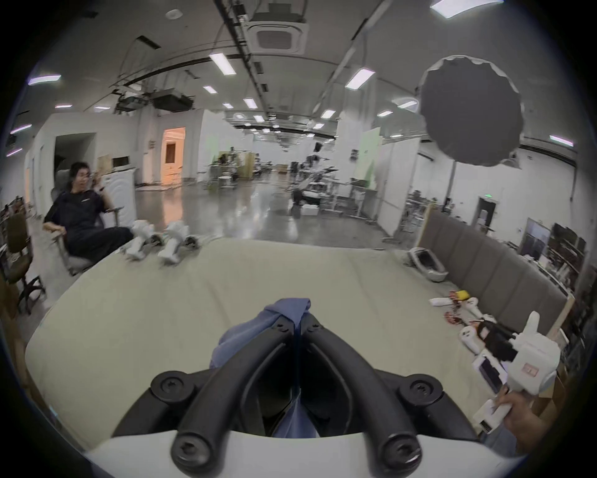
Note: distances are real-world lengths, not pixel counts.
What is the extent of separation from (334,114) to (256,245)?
709.9cm

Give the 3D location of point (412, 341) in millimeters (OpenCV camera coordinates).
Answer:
(387, 344, 454)

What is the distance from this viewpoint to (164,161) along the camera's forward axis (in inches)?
200.51

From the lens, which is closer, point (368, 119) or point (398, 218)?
point (398, 218)

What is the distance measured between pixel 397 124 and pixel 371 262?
7.11 m

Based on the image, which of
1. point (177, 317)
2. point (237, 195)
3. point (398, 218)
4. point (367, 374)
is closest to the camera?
point (367, 374)

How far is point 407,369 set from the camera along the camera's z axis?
0.36 metres

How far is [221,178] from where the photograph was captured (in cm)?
490.0

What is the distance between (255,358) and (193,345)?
45.9 centimetres

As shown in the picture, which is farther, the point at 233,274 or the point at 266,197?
the point at 266,197

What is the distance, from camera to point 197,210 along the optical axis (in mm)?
3114

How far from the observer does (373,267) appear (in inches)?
35.15

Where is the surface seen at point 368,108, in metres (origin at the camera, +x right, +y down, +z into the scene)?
(2.395, -4.516, 4.643)

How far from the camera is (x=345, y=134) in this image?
16.671 feet

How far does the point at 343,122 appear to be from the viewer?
16.234 feet

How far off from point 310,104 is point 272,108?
1.60 m

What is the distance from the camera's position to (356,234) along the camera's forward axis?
2892mm

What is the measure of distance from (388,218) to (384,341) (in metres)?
3.02

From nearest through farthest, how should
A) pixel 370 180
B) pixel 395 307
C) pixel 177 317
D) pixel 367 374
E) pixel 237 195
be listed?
pixel 367 374 → pixel 177 317 → pixel 395 307 → pixel 370 180 → pixel 237 195

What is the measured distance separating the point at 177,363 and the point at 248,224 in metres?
2.53

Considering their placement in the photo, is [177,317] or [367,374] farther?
[177,317]

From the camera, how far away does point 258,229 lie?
2584mm

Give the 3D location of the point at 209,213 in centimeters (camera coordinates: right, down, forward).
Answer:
(-169.2, -51.6, 308.1)
